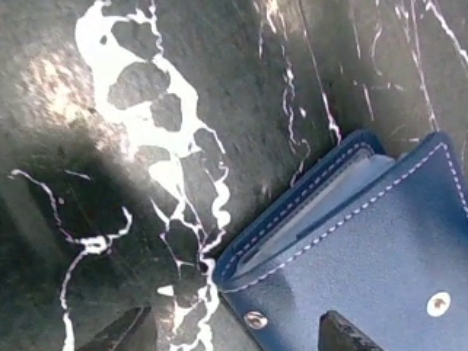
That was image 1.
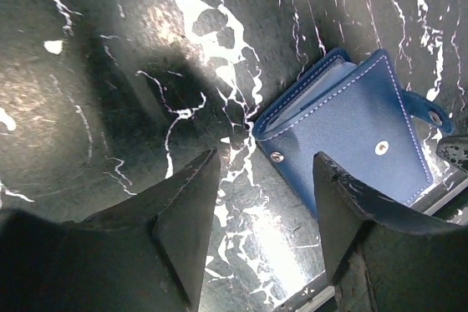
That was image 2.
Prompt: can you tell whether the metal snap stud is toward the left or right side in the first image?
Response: right

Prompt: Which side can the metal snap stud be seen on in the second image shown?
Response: right

